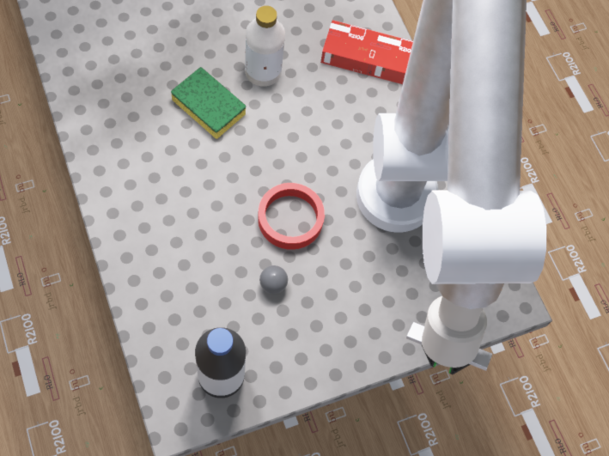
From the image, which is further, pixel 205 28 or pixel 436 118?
pixel 205 28

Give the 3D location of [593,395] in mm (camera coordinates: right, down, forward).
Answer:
(629, 365, 1971)

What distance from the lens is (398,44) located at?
1410mm

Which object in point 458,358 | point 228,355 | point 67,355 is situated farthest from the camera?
point 67,355

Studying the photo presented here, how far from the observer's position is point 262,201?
1.293 m

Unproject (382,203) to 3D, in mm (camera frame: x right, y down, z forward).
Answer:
(113, -35, 1294)

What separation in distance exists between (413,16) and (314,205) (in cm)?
119.3

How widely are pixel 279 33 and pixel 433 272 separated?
1.882 feet

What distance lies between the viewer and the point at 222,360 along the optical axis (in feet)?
3.538

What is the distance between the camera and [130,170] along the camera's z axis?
1.324 metres

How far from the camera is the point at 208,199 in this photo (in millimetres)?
1314

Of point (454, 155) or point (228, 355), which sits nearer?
point (454, 155)

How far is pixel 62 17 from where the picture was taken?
4.669 feet

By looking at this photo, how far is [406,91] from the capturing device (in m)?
1.084

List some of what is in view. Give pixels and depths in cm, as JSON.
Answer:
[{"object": "bottle", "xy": [221, 361], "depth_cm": 108.0}, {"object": "ball", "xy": [273, 279], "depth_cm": 123.1}, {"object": "box", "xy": [367, 51], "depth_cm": 140.0}, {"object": "sponge", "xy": [208, 102], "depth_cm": 135.1}]

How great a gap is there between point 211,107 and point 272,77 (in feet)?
0.361

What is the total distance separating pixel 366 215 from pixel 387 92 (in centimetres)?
22.4

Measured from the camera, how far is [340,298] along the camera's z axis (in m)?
1.268
